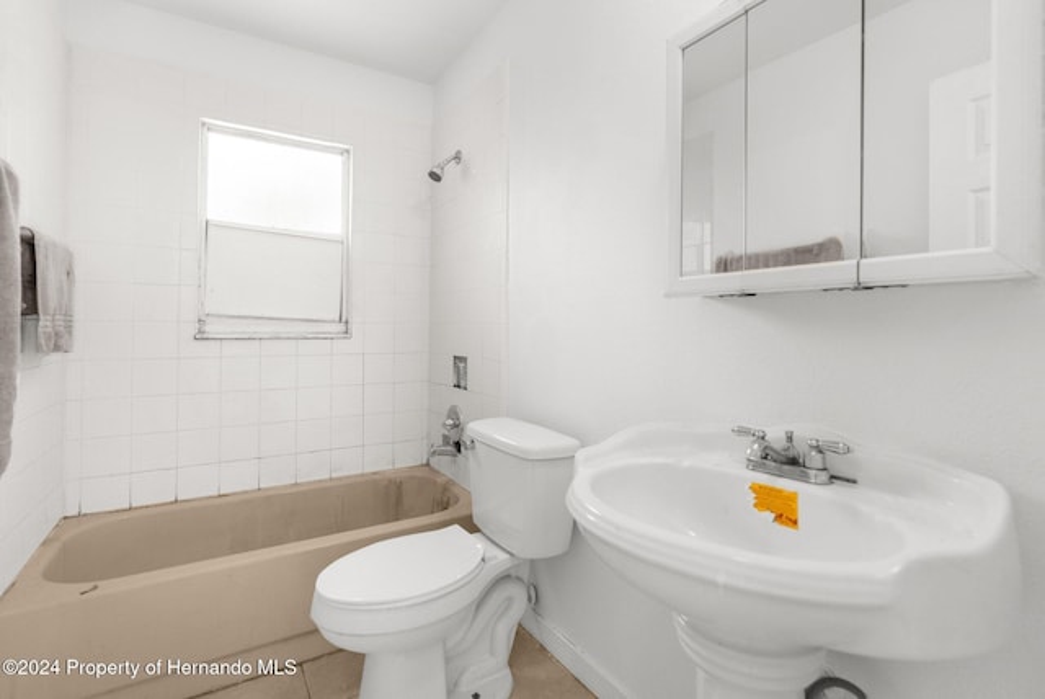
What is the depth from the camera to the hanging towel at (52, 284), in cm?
147.8
